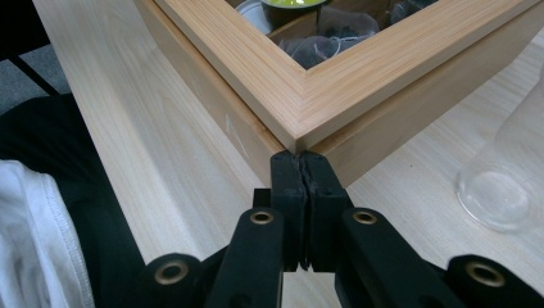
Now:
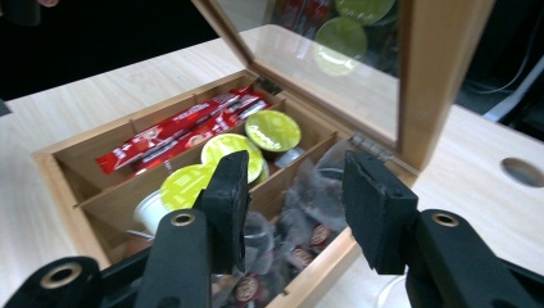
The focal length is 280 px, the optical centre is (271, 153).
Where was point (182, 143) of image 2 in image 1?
out of view
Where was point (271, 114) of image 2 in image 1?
out of view
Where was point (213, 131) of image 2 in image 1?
out of view
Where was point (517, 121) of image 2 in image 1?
out of view
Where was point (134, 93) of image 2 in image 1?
out of view
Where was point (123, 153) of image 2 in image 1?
out of view
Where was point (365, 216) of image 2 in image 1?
on the gripper
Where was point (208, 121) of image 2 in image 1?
out of view
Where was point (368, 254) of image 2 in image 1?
on the gripper
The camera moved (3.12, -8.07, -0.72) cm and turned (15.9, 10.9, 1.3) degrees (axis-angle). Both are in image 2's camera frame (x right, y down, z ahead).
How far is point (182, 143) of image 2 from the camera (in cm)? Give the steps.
In image 1: out of view, so can't triangulate
Depth by eye ≈ 25.0 cm
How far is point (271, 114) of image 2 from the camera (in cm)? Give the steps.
In image 1: out of view, so can't triangulate
Depth by eye ≈ 27.5 cm
